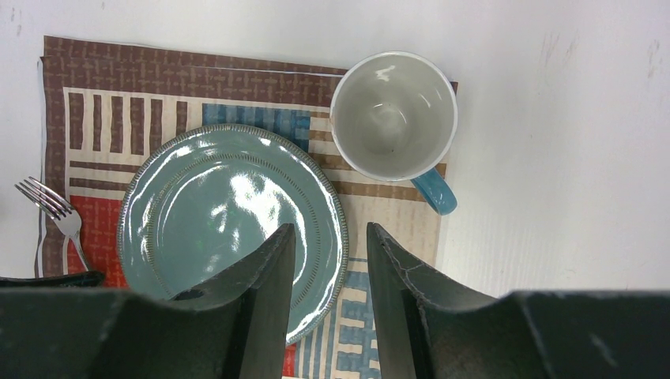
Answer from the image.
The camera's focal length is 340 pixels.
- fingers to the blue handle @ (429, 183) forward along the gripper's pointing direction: 7.2 cm
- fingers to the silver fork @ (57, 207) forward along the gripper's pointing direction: 12.4 cm
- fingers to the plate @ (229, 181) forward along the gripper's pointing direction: 12.9 cm
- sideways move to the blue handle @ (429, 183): right 6.8 cm
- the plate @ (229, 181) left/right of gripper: left
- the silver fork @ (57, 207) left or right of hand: left
